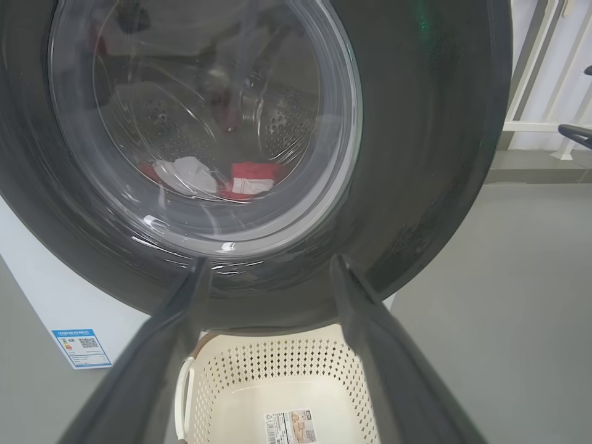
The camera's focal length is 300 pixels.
The camera's distance to the spot at <65, 27> comes out to 10.2 inches.
The direct distance between the spot at <435, 346> and the spot at <217, 392> works out to 17.5 inches.
The depth of the spot at <587, 276> is 33.4 inches.
Between the spot at <45, 235> and the spot at <435, 346>, the greater distance from the camera belongs to the spot at <435, 346>.
